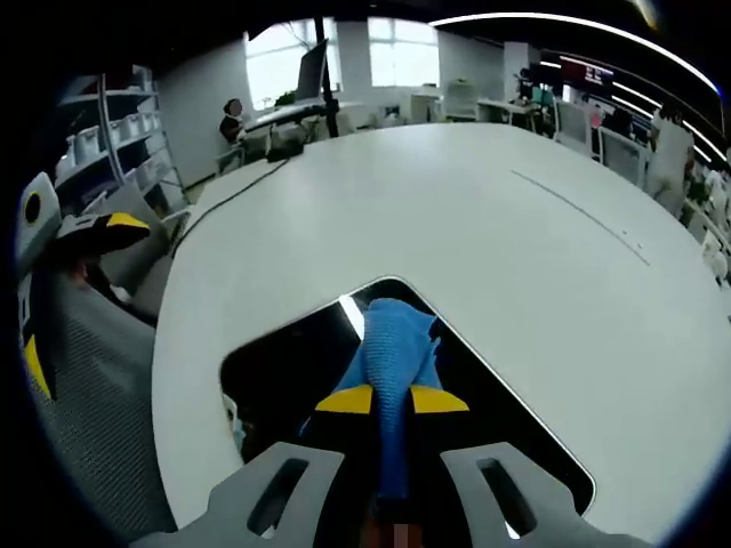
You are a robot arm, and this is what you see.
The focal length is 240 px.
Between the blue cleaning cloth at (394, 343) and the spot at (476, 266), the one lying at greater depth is the spot at (476, 266).
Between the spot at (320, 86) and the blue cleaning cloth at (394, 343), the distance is seventy-seven centimetres.
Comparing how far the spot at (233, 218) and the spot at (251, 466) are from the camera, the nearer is the spot at (251, 466).
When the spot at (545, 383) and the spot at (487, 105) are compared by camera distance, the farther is the spot at (487, 105).
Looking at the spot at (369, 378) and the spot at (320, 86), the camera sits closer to the spot at (369, 378).
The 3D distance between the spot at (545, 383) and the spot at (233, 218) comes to forty centimetres.
